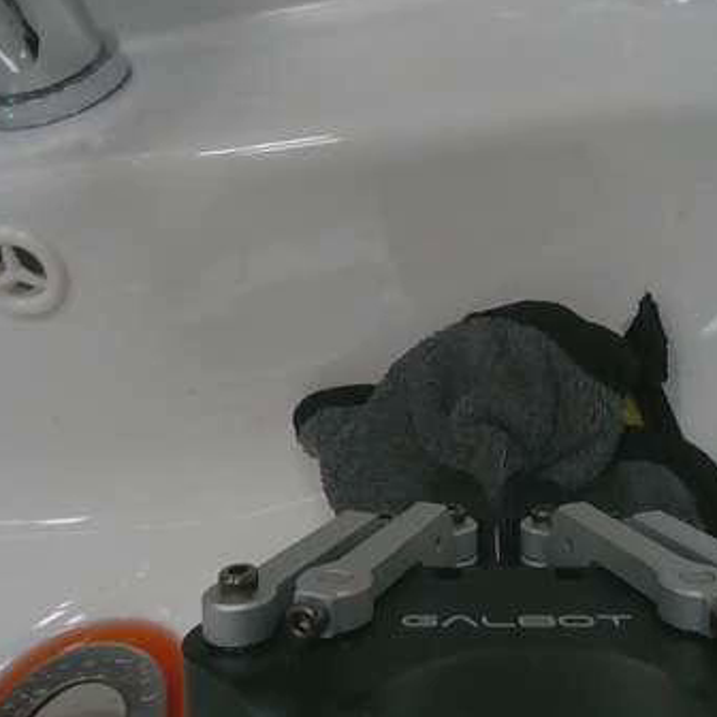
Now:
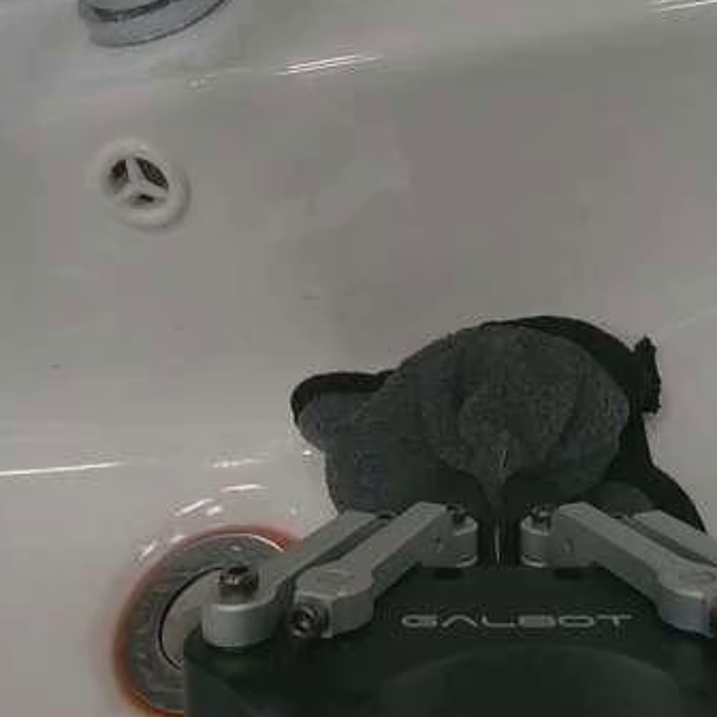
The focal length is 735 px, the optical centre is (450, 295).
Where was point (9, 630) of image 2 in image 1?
out of view
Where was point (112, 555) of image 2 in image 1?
out of view
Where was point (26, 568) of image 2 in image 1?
out of view
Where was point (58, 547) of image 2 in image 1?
out of view
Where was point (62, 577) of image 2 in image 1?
out of view
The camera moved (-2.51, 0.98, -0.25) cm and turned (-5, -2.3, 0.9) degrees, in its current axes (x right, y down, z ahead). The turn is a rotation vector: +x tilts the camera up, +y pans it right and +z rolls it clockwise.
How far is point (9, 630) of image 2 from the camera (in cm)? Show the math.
Match in image 1: out of view, so can't triangulate
Depth by eye ≈ 27.1 cm
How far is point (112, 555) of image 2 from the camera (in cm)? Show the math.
Match in image 1: out of view, so can't triangulate
Depth by eye ≈ 27.6 cm
